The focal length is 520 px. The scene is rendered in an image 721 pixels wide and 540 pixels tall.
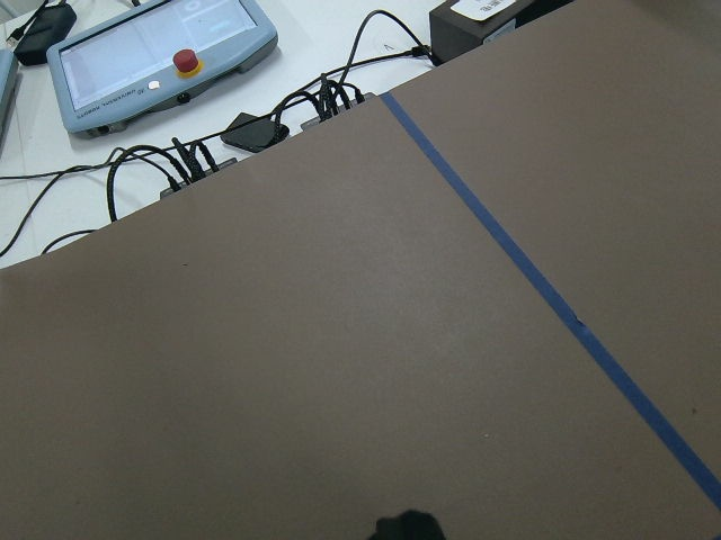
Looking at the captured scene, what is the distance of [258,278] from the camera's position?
1.278ft

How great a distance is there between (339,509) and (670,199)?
0.303 m

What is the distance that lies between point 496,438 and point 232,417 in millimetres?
164

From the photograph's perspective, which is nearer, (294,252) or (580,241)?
(580,241)

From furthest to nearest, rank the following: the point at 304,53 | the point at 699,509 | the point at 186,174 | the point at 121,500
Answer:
the point at 304,53
the point at 186,174
the point at 121,500
the point at 699,509

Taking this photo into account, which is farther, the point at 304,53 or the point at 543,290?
the point at 304,53

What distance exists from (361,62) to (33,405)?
20.79 inches

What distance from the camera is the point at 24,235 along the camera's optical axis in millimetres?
608

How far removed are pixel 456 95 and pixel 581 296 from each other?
8.56 inches

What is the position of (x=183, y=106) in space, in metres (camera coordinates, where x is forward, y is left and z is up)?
(0.682, 0.234, 0.213)

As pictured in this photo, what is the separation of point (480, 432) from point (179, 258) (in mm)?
261

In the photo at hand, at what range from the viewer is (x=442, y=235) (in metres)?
0.383

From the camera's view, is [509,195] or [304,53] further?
[304,53]

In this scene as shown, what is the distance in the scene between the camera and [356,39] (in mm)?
694

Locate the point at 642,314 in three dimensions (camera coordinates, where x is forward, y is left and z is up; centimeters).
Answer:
(32.5, -17.5, -2.9)

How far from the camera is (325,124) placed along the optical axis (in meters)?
0.467

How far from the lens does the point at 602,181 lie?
38.4cm

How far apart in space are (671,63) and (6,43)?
0.955 meters

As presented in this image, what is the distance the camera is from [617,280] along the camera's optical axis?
1.115ft

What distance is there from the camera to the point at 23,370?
14.94 inches

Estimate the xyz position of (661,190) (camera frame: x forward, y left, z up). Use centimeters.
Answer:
(37.1, -21.4, 5.5)

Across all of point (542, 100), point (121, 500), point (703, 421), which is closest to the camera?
point (703, 421)

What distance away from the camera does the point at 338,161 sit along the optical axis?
1.443 ft
